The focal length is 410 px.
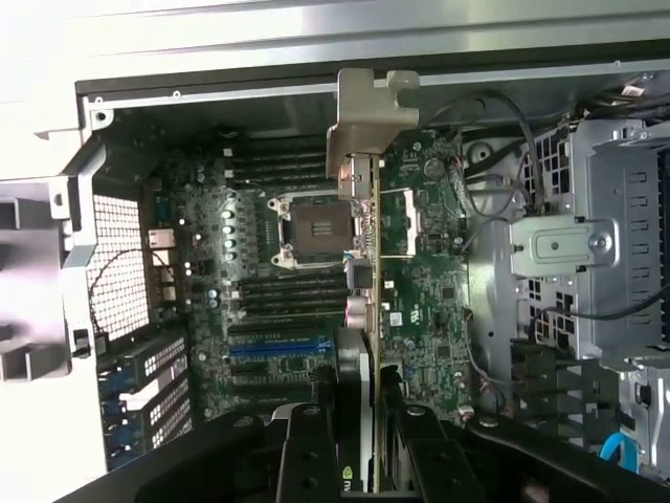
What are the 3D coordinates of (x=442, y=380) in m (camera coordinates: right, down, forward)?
(0.110, 0.126, 0.417)

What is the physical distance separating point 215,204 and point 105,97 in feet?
0.53

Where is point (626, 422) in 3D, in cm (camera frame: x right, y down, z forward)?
(23.7, 13.5, 33.0)

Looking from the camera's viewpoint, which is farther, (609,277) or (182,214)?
(182,214)

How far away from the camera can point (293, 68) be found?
10.11 inches

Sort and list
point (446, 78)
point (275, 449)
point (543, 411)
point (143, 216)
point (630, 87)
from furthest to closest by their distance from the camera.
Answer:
point (143, 216), point (543, 411), point (630, 87), point (446, 78), point (275, 449)

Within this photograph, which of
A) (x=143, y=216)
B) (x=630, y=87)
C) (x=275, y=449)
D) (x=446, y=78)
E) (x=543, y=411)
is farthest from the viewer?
(x=143, y=216)

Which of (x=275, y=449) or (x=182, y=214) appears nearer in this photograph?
(x=275, y=449)

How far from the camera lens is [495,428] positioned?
3.86 inches

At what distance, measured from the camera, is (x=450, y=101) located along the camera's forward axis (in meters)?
0.31

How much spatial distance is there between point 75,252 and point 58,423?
28.2 centimetres

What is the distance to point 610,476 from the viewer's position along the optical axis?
0.253ft

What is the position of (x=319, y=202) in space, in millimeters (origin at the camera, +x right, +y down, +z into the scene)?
(-14, -53, 407)

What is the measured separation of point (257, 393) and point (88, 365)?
18.6cm

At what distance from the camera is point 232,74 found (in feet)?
0.84

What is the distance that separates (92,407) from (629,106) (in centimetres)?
43.3

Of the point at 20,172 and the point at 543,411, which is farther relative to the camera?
the point at 20,172

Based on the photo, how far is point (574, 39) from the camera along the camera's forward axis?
41.1cm

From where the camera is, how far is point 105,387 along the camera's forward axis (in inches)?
11.69

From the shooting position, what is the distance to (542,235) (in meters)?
0.33

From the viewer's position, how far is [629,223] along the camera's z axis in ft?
1.08

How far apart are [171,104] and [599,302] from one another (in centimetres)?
35.4

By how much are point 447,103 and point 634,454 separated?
1.025 feet
